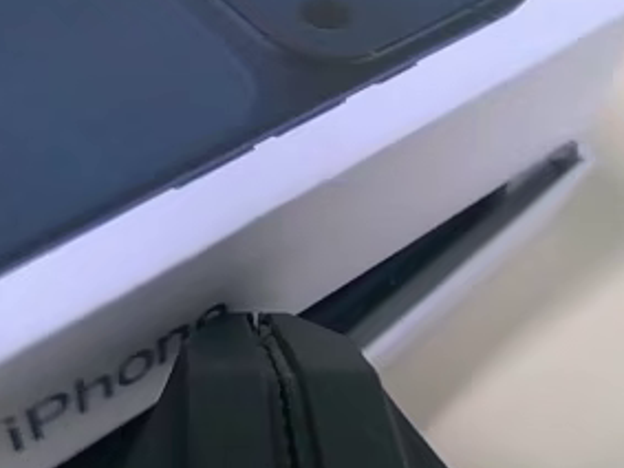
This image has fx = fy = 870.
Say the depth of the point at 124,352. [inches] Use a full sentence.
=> In this image, the depth of the point at 124,352 is roughly 3.5 inches.
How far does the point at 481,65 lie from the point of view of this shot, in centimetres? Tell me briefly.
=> The depth of the point at 481,65 is 11.5 centimetres.
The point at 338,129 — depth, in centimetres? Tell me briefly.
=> The point at 338,129 is at a depth of 10.2 centimetres.
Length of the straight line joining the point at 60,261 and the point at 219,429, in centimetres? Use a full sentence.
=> The actual distance between the point at 60,261 and the point at 219,429 is close to 2.6 centimetres.
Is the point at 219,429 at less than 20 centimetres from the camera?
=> yep
